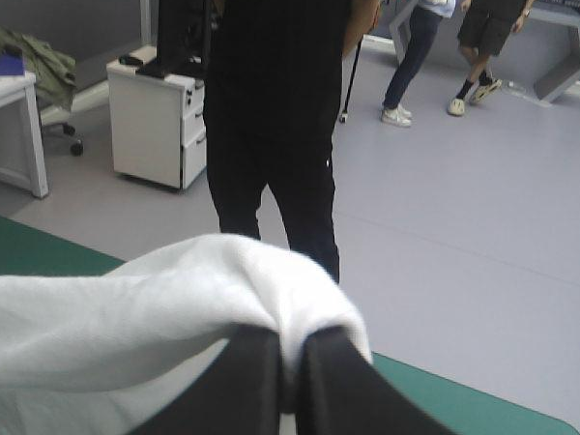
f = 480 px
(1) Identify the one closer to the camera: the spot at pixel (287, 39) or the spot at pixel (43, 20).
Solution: The spot at pixel (287, 39).
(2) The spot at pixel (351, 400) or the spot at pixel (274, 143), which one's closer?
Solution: The spot at pixel (351, 400).
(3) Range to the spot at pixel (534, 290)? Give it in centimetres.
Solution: 217 centimetres.
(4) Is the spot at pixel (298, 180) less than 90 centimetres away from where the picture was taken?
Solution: No.
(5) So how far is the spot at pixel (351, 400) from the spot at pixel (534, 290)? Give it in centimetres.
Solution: 237 centimetres.
